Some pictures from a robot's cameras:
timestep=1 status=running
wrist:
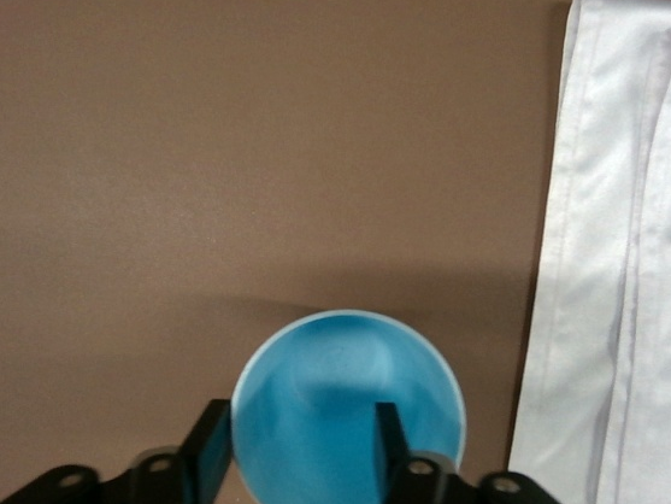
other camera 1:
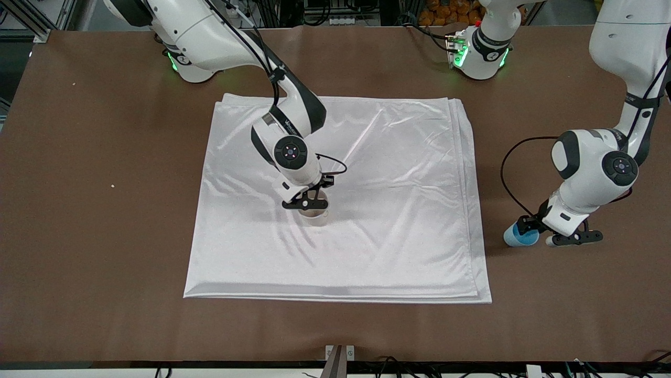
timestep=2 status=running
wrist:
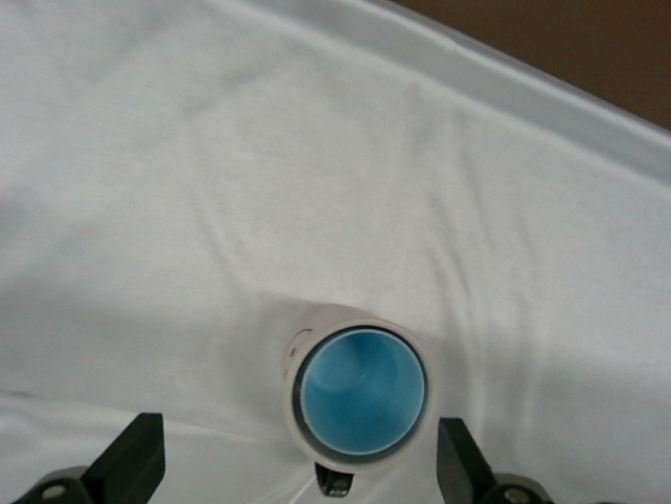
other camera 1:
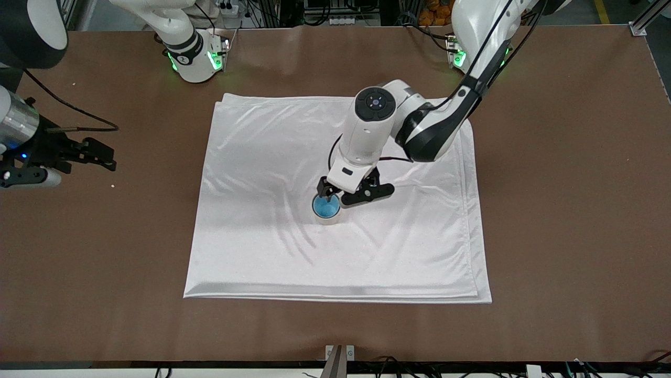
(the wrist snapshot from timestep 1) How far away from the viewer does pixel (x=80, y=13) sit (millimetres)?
232 mm
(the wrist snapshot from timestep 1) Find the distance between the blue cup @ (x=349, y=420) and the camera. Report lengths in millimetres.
210 mm
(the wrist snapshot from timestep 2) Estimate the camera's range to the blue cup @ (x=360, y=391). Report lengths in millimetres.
342 mm
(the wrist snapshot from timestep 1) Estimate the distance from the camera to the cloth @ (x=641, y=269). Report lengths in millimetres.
232 mm
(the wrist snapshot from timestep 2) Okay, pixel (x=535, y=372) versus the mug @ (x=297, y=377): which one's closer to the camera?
the mug @ (x=297, y=377)
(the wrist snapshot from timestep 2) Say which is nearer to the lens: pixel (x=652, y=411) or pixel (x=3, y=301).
pixel (x=3, y=301)
